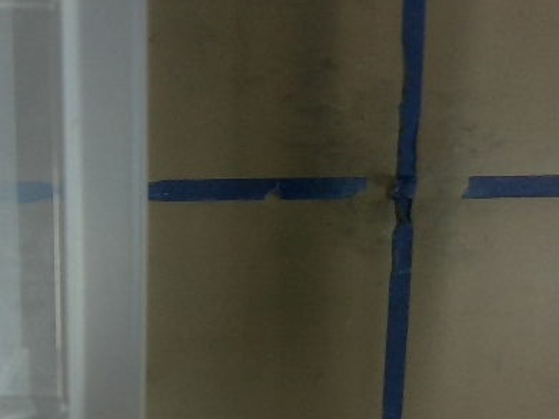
How far into the scene is the surface at [236, 22], counting from the camera?
(A) 62.2 centimeters
(B) 29.1 centimeters
(B)
If you measured straight from the surface at [285, 369] to the surface at [539, 323] with a ruler, what would you get?
(A) 12.4 centimeters
(B) 19.0 centimeters
(A)
Quick one: depth of the surface at [428, 85]?
(A) 282.1 centimeters
(B) 63.7 centimeters
(C) 30.2 centimeters
(D) 134.0 centimeters
(C)
Distance of the surface at [539, 323] from the lens?
(A) 49.6 centimeters
(B) 32.6 centimeters
(B)
the depth at the surface at [299, 396]?
(A) 46.3 centimeters
(B) 66.8 centimeters
(C) 32.1 centimeters
(C)
Distance of the surface at [147, 159] from the lens?
(A) 29.7 centimeters
(B) 132.4 centimeters
(C) 62.7 centimeters
(D) 14.0 centimeters
(A)
What's the camera's distance to the surface at [285, 369]?
(A) 31.8 centimeters
(B) 52.0 centimeters
(A)
Camera-to-surface at [458, 218] range?
(A) 31.4 centimeters
(B) 14.3 centimeters
(A)
